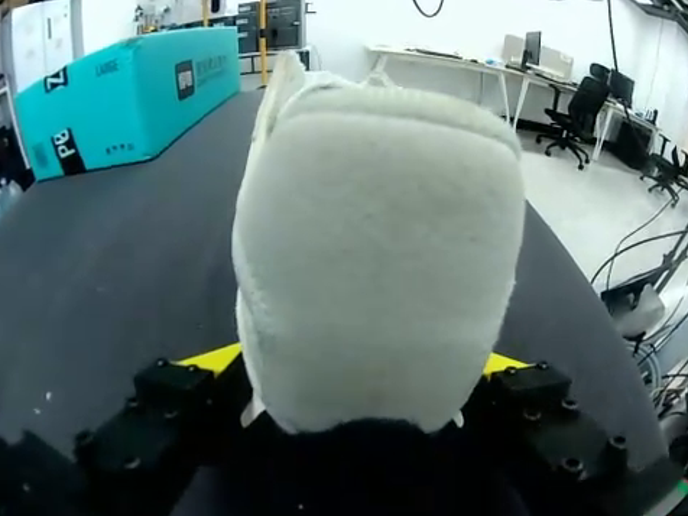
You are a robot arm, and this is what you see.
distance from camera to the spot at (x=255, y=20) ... 1.94 metres
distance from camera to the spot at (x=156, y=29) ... 2.04 metres
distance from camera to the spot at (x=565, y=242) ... 1.38 metres
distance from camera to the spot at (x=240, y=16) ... 1.92 metres
